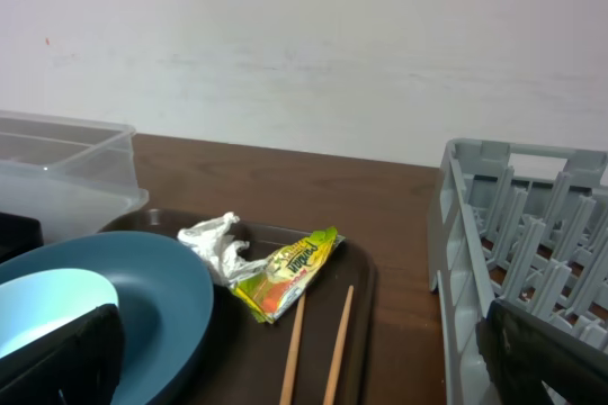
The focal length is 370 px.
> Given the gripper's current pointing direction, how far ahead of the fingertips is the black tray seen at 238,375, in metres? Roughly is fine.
0.12 metres
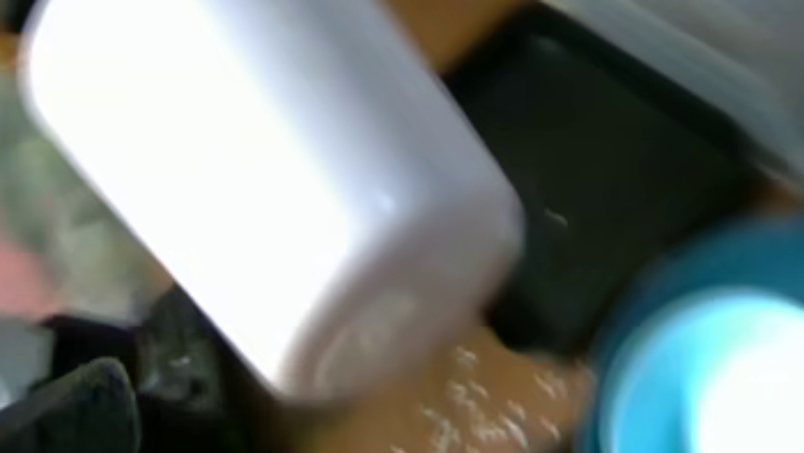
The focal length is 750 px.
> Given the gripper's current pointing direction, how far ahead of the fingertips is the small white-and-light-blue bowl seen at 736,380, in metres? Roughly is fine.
0.22 metres
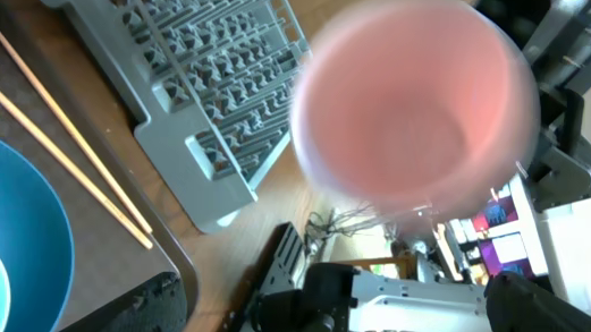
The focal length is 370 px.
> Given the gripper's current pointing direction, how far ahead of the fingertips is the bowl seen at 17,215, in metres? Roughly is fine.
0.16 metres
